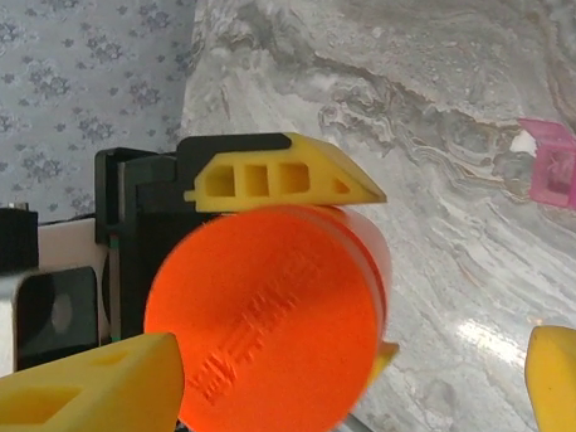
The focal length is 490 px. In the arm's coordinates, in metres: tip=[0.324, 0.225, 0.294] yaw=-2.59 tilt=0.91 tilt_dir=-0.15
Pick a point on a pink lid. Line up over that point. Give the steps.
Pink lid: at (550, 134)
Going straight down, the gripper lands at: (369, 348)
Gap right in the picture ≈ -0.062 m (measured parallel to the ground, though from here the point appears right of the landing spot)
Gap up in the picture ≈ 0.075 m
Picture right, in the arm's axes = (cos(yaw), sin(yaw)) = (cos(-2.59), sin(-2.59)) = (-0.852, -0.524)
Picture up, in the arm's axes = (-sin(yaw), cos(yaw)) = (0.524, -0.852)
Move = gap right * picture right + gap up * picture up = -0.062 * (-0.852, -0.524) + 0.075 * (0.524, -0.852) = (0.092, -0.031) m
Goal = tip + move = (0.324, 0.225) + (0.092, -0.031) = (0.416, 0.194) m
Length of the move = sqrt(0.092^2 + (-0.031)^2) = 0.097 m
Already lined up (within 0.02 m)? 0.097 >= 0.02, so no
